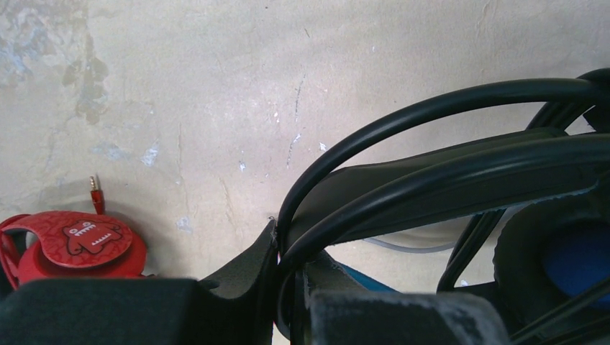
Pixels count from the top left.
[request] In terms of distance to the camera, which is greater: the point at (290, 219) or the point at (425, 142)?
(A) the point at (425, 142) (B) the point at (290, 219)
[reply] A
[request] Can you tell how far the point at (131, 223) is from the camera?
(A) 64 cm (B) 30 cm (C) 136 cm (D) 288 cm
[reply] B
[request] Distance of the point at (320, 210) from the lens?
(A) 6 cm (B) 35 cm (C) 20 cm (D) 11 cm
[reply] D
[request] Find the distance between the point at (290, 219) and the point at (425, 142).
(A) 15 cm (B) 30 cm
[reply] A
